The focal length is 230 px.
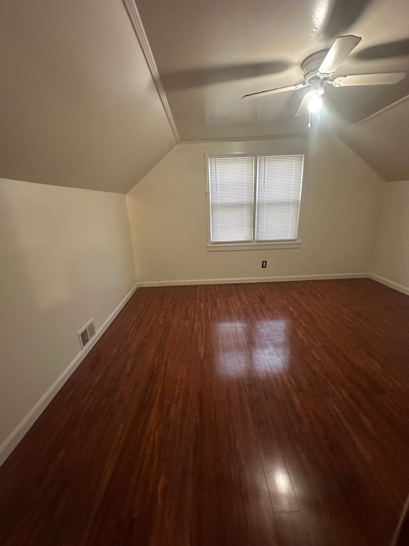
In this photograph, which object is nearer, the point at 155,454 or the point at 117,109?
the point at 155,454

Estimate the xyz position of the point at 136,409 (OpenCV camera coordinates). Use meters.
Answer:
(-0.49, 0.99, 1.64)

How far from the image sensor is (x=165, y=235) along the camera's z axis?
3.82 meters

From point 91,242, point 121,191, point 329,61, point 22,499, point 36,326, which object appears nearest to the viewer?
point 22,499

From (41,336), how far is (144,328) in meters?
1.16

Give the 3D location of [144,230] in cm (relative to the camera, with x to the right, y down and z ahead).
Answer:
(-101, -71, 379)

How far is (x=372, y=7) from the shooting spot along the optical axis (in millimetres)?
1185

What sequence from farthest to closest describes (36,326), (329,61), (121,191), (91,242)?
1. (121,191)
2. (91,242)
3. (36,326)
4. (329,61)

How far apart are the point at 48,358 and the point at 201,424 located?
4.15 ft

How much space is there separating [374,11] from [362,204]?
3.00 metres

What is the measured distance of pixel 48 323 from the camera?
1.77 metres

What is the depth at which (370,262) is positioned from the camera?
400 centimetres

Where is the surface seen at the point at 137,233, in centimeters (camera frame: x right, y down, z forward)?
(-112, -65, 381)

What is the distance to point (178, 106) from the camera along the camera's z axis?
220 centimetres

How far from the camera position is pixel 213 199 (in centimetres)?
369

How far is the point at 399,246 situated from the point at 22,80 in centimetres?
452

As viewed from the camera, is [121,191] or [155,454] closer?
[155,454]

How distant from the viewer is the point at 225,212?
376cm

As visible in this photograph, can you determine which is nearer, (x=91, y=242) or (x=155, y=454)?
(x=155, y=454)

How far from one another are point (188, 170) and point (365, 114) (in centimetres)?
230

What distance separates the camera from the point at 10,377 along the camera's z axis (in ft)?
4.60

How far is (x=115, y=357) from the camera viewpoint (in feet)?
7.36

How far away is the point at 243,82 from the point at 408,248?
10.7 feet
